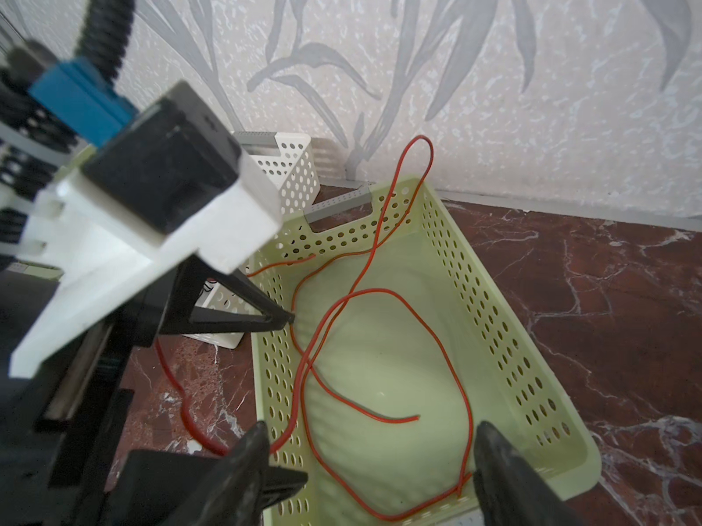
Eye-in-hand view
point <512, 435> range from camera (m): 0.25
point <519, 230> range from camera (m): 0.37
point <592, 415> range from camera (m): 0.25
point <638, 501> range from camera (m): 0.21
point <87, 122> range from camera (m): 0.08
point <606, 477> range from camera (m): 0.22
